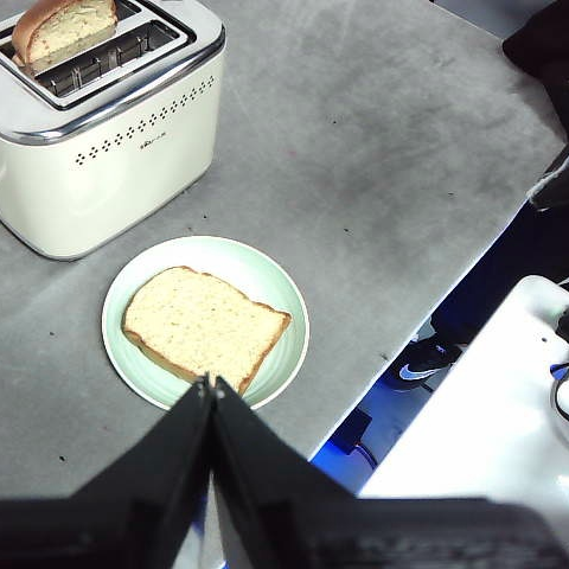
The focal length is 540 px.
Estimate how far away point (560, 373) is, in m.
0.540
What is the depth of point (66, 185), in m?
0.468
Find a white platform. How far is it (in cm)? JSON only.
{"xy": [490, 438], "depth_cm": 50.2}
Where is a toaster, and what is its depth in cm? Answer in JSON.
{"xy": [84, 145], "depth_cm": 44.6}
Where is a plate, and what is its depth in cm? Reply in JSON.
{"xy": [234, 261], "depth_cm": 58.2}
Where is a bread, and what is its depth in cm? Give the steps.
Pixel: (186, 319)
Edges: (135, 294), (262, 359)
Span in pixels = sqrt((262 - 135)^2 + (359 - 294)^2) = 143 px
Physical span: about 14.2 cm
Distance = focal length * physical span / span in pixels = 540 * 14.2 / 143 = 53.6 cm
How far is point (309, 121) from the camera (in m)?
0.721
